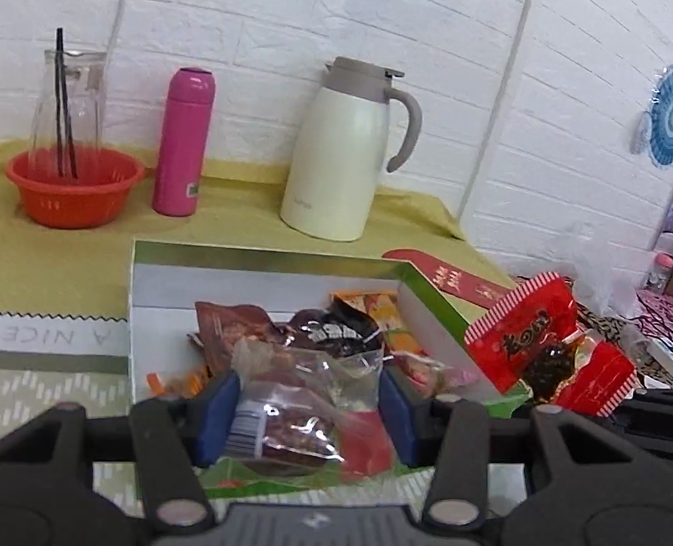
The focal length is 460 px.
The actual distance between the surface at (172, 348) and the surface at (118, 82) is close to 43 cm.
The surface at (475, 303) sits 61 cm from the camera.
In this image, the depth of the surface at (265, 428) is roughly 13 cm.
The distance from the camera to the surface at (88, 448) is 8 cm.
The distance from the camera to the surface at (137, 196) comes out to 63 cm.
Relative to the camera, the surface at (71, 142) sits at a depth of 48 cm.
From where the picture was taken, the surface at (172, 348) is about 37 cm away.
